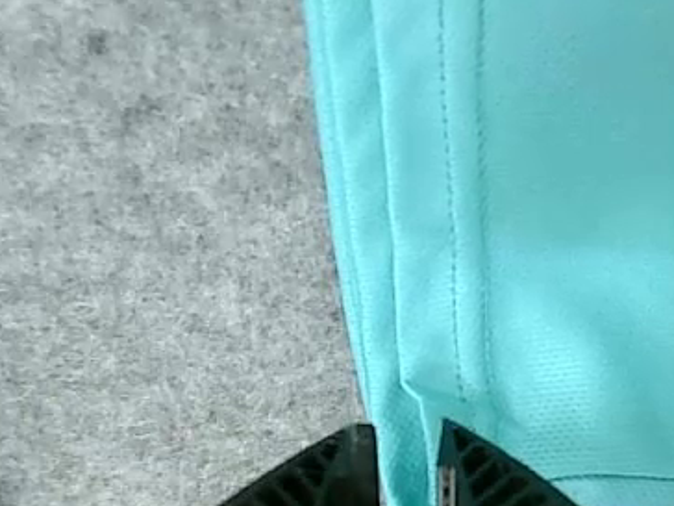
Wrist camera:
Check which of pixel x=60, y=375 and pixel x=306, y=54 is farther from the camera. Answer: pixel x=60, y=375
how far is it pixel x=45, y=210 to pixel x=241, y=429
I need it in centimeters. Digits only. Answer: 6.0
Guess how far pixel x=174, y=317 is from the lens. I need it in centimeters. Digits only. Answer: 17.8
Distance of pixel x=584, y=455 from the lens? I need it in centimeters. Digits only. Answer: 16.4
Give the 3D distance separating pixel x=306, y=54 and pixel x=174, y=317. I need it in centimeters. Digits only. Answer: 6.0
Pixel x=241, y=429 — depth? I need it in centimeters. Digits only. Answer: 18.5
